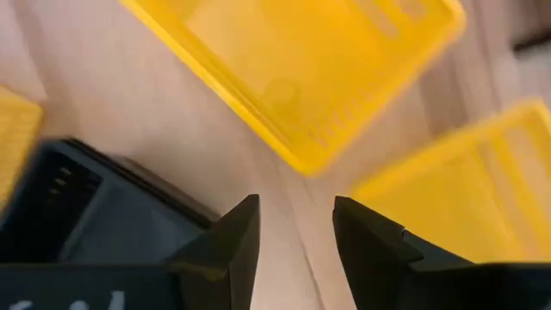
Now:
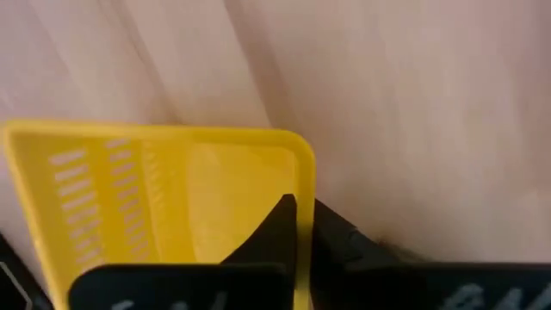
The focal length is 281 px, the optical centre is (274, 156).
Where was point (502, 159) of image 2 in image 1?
[207, 103]
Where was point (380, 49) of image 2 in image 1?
[109, 16]
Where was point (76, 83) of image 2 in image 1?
out of view
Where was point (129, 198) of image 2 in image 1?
out of view
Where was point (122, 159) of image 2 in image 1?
out of view
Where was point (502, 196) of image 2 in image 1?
[213, 134]
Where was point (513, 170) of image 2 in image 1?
[217, 113]
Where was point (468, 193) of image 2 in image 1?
[187, 130]
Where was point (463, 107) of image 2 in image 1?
[173, 61]
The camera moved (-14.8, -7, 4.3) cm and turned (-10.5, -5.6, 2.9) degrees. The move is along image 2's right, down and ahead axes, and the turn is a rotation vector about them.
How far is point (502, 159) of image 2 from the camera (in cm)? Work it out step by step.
Same point in image 1: (207, 103)
Lens distortion: small
Without the rotation = (207, 103) rotated by (10.5, 5.6, -2.9) degrees = (229, 52)
Disparity in x = 229 - 502 = -273 px
Pixels from centre = 229 - 274 = -45 px
Depth = (focal length * move right - pixels from centre * move ahead) / disparity = (281 * (-14.8) - (-45) * 4.3) / (-273) = (-4158.8 - (-193.5)) / (-273) = -3965.3 / (-273) = 14.5 cm
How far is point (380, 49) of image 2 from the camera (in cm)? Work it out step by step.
Same point in image 1: (109, 16)
Lens distortion: small
Without the rotation = (109, 16) rotated by (10.5, 5.6, -2.9) degrees = (120, -36)
Disparity in x = 120 - 380 = -260 px
Pixels from centre = 120 - 274 = -154 px
Depth = (focal length * move right - pixels from centre * move ahead) / disparity = (281 * (-14.8) - (-154) * 4.3) / (-260) = (-4158.8 - (-662.2)) / (-260) = -3496.6 / (-260) = 13.4 cm
